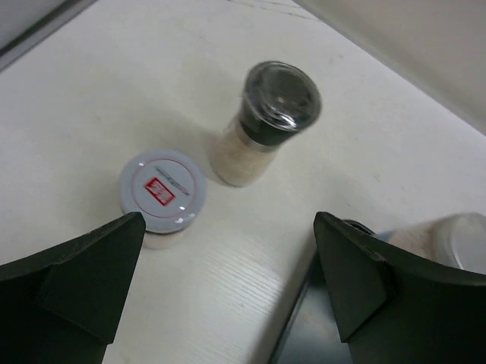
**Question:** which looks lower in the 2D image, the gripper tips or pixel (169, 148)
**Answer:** the gripper tips

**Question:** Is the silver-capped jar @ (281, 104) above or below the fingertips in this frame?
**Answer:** above

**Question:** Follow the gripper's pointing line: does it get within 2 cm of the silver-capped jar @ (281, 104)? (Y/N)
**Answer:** N

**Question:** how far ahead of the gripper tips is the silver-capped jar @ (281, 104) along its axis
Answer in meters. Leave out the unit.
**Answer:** 0.10

